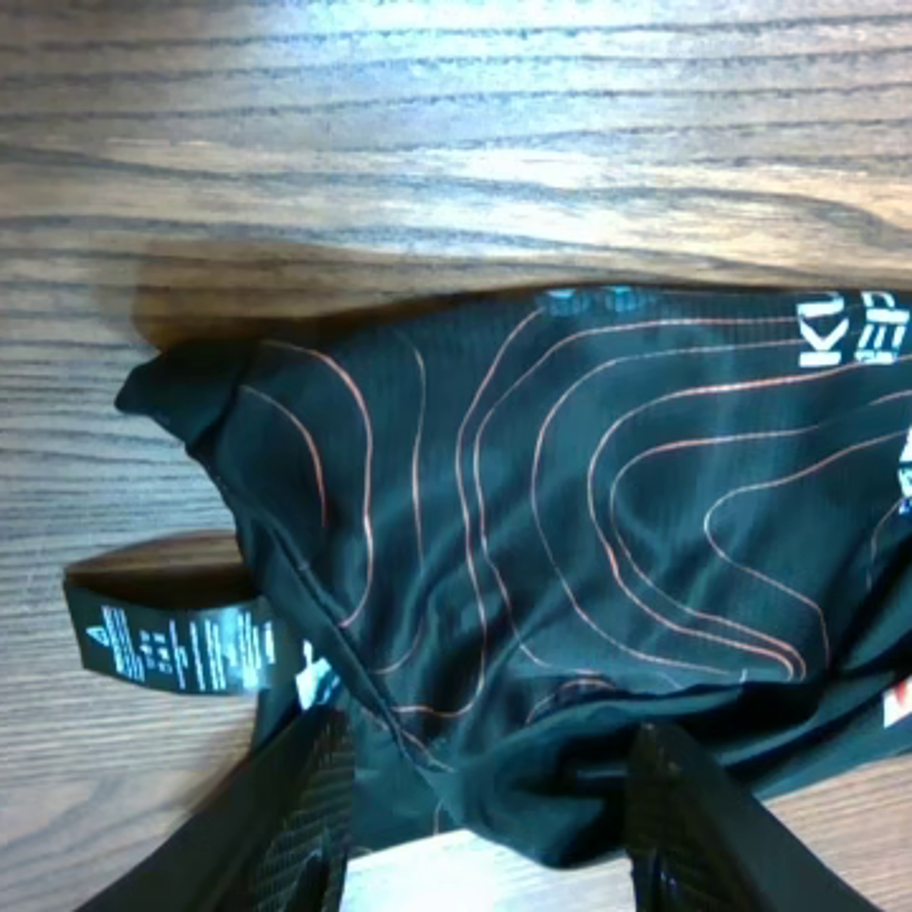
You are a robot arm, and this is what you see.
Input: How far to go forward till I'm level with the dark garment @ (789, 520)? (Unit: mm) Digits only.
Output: 103
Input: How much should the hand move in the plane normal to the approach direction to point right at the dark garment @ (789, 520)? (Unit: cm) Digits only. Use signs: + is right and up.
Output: 7.2, -3.0
